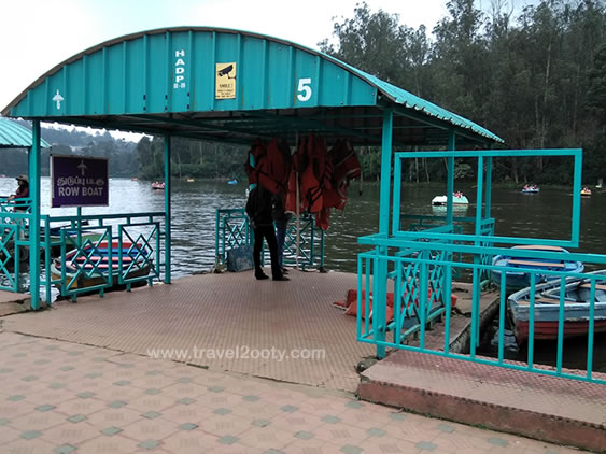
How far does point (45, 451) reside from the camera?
3.57 metres

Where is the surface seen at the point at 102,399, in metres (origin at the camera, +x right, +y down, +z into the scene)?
(-1.54, 1.33, 4.42)

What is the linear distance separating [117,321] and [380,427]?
3984 millimetres

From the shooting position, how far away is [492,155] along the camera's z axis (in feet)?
16.0

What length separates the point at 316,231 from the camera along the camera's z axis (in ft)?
90.4

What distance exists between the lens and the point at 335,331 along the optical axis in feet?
21.4

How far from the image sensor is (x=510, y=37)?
74.7m

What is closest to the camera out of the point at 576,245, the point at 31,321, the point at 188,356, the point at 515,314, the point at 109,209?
the point at 576,245

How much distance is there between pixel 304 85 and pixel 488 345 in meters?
5.43

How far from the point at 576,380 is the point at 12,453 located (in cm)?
396

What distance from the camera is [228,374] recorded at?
5047 millimetres

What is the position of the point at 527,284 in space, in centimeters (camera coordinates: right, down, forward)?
(455, 116, 1177)

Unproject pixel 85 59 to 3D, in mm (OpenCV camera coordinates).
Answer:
(-2636, -2028, 6945)

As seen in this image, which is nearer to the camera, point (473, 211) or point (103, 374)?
point (103, 374)

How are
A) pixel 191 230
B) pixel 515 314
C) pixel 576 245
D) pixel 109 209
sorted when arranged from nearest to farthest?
pixel 576 245 → pixel 515 314 → pixel 191 230 → pixel 109 209

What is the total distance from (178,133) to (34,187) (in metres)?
2.65

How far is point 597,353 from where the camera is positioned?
30.9 ft

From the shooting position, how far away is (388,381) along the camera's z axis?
14.6ft

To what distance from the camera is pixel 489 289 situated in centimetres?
1009

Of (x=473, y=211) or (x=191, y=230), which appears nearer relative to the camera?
(x=191, y=230)

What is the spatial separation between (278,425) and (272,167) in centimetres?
483

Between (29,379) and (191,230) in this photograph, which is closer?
(29,379)

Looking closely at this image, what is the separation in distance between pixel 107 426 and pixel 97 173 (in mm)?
4986
